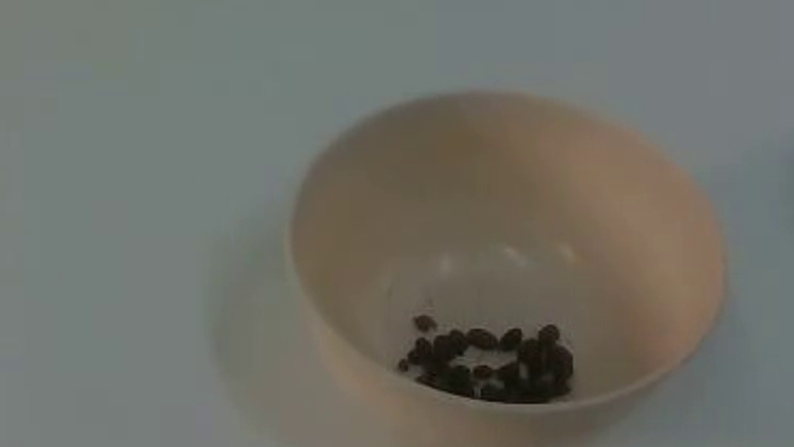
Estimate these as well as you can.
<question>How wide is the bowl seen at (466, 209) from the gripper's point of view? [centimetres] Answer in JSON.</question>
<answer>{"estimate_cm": 14.5}</answer>
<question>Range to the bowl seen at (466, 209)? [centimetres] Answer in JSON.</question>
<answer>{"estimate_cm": 51.3}</answer>
